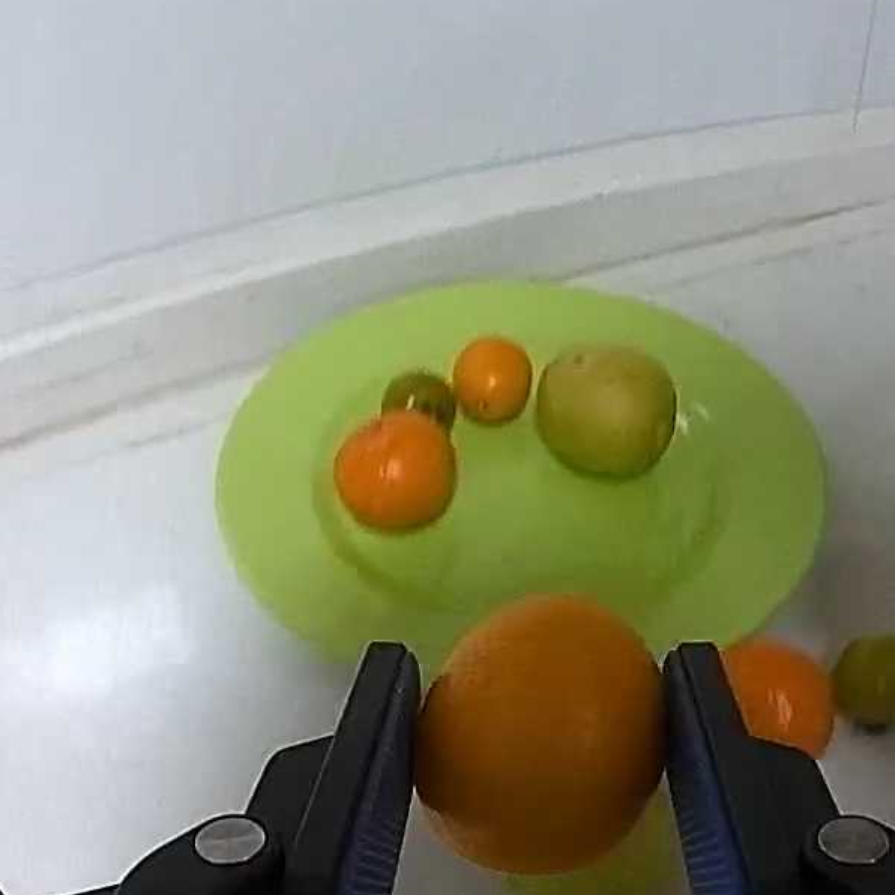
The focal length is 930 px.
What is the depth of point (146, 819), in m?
0.237
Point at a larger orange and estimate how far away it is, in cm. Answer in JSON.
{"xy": [545, 718], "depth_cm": 10.5}
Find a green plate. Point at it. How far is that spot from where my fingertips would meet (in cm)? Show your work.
Where the fingertips would meet: at (537, 676), depth ~ 13.1 cm
Green plate: at (696, 550), depth ~ 31.5 cm
Forward = object depth - fingertip depth = 31.5 - 13.1 = 18.4 cm
Right of the fingertips ~ 5.4 cm
Down from the fingertips ~ 0.5 cm
Straight-line distance = sqrt(forward**2 + right**2 + down**2) = sqrt(18.4**2 + 5.4**2 + 0.5**2) = 19.2 cm
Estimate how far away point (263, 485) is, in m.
0.320
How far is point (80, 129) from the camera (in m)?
0.318
